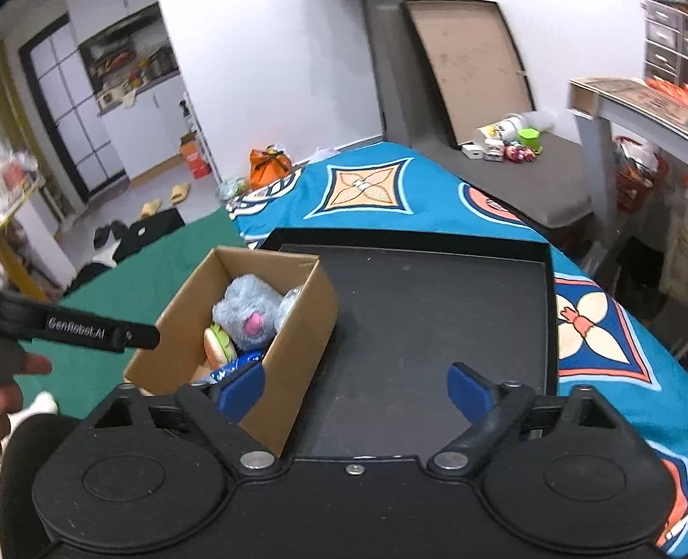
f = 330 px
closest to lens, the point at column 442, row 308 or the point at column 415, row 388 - The point at column 415, row 388.
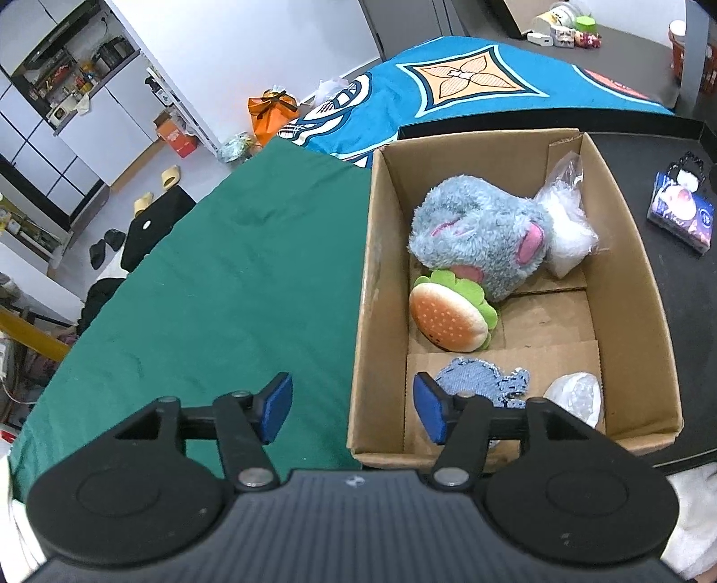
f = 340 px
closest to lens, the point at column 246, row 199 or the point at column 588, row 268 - The point at column 588, row 268.
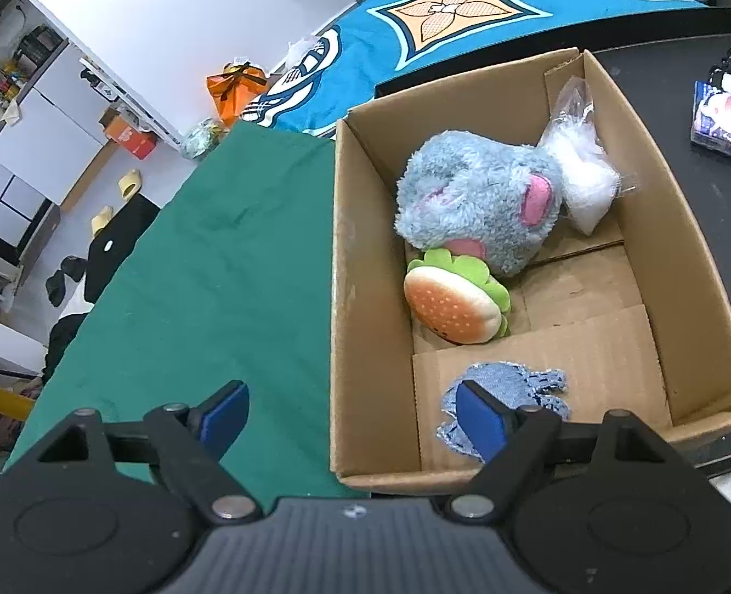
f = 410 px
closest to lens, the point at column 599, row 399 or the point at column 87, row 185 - The point at column 599, row 399.
